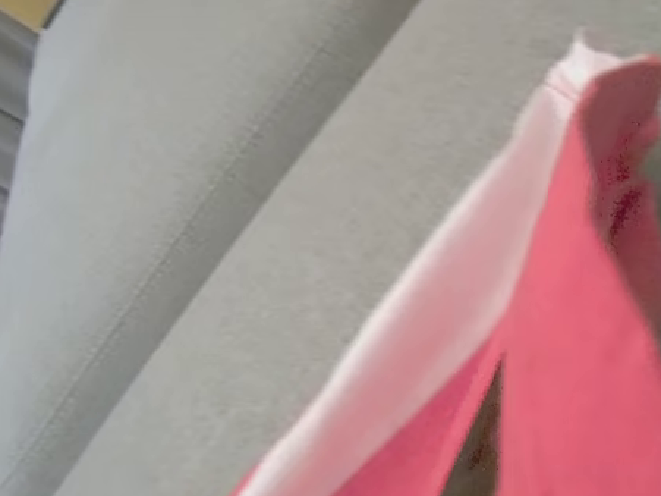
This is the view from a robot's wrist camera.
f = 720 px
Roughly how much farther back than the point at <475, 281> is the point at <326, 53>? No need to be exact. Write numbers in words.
forty centimetres

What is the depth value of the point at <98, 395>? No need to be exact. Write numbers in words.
fifty-seven centimetres

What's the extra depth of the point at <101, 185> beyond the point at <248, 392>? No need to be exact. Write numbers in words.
forty-two centimetres

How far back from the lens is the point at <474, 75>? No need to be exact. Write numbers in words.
twenty-four centimetres

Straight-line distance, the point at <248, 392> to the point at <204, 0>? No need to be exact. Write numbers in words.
fifty-nine centimetres

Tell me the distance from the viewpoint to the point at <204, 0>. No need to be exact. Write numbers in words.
seventy-six centimetres

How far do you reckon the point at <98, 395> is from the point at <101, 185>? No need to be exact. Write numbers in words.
eighteen centimetres

